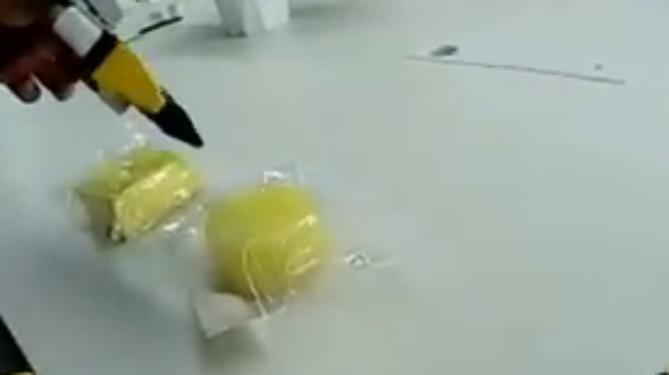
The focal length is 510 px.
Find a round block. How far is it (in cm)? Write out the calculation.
Position in the image: (265, 238)
Edge pixels: (207, 259), (326, 226)
Size in pixels = √((326 - 207)² + (259 - 226)²) = 123 px
True size ≈ 7.9 cm
Distance from the camera = focal length · true size / size in pixels = 510 · 7.9 / 123 = 32.8 cm
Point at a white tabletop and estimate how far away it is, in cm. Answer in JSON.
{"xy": [662, 291], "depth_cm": 25.3}
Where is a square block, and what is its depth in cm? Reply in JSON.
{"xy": [136, 187], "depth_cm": 40.0}
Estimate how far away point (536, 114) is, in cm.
48.9
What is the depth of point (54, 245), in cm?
39.7
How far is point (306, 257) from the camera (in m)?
0.308
